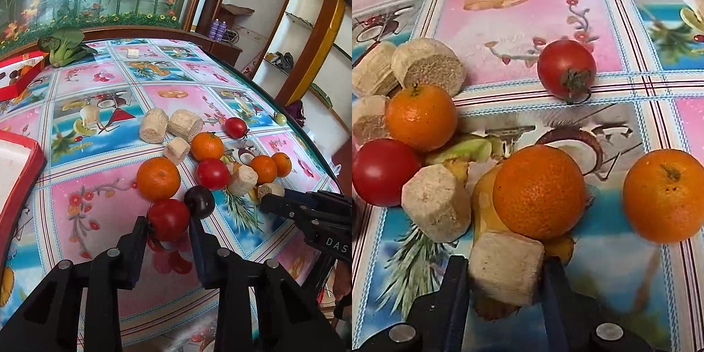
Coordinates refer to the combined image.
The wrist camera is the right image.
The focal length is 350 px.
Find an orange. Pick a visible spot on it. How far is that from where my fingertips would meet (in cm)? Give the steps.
Where the fingertips would meet: pixel (505, 273), depth ≈ 12.9 cm
Orange: pixel (540, 192), depth ≈ 11.9 cm
Forward = object depth - fingertip depth = 11.9 - 12.9 = -1.0 cm
Right of the fingertips ≈ 1.2 cm
Down from the fingertips ≈ -3.1 cm
Total distance = √(forward² + right² + down²) = √((-1.0)² + 1.2² + (-3.1)²) = 3.5 cm
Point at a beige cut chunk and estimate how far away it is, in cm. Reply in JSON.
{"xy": [508, 267], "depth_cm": 11.2}
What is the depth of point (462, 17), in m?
0.24
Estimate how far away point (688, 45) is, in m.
0.18
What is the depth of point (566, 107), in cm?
17.3
